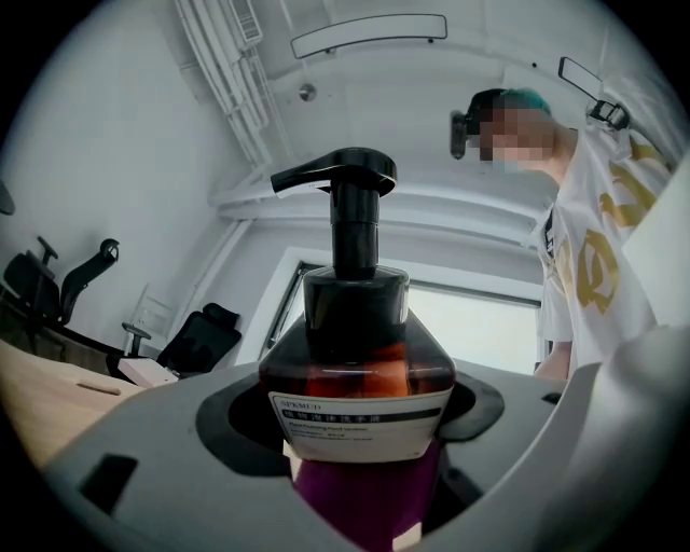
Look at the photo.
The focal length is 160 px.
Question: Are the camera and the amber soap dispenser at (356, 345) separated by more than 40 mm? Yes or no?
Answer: yes

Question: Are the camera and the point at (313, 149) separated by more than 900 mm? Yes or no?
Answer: yes

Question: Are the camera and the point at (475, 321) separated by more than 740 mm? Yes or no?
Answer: yes

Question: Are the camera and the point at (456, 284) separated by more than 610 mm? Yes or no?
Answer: yes

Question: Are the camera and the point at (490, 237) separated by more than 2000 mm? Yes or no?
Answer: no

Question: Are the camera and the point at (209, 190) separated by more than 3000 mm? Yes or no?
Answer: no

